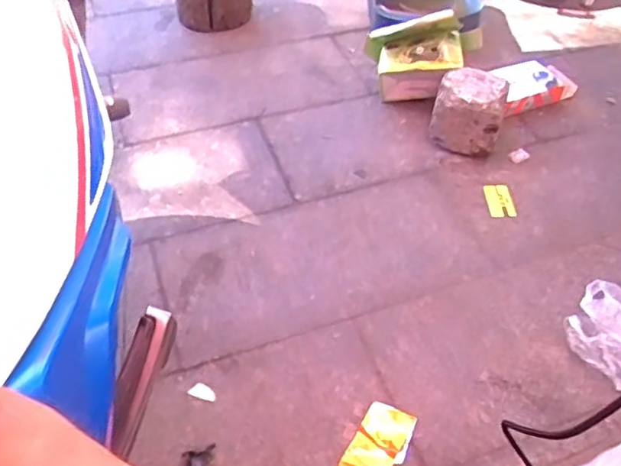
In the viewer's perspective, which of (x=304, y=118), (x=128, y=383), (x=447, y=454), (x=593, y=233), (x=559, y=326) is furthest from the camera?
(x=304, y=118)

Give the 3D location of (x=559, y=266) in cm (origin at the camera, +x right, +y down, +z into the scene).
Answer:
(50.1, 6.8, 120.1)

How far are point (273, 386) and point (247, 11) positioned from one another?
3.861 feet

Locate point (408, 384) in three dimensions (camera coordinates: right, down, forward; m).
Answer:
(0.164, 0.254, 1.014)

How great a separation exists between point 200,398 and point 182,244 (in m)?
0.345

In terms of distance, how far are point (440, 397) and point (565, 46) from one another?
4.557 feet

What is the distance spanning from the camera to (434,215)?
1.301m

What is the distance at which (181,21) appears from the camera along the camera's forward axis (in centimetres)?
177.6

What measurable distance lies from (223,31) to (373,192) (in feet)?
2.572

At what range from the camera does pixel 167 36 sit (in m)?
1.744

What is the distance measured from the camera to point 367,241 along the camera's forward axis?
4.050 ft

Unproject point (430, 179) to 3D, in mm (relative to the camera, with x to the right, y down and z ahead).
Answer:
(276, -124, 1393)

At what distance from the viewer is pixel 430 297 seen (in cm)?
114.7

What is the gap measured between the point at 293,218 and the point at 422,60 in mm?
522

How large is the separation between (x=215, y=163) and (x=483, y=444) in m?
0.822

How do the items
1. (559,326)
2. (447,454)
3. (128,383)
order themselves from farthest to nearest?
1. (559,326)
2. (447,454)
3. (128,383)

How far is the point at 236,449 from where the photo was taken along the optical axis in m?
0.921

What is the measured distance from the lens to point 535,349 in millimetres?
1067

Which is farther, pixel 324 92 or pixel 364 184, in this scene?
pixel 324 92

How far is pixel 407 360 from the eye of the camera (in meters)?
1.047

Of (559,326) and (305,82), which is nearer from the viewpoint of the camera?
(559,326)

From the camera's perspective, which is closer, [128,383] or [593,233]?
[128,383]

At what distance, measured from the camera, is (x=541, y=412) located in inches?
39.00
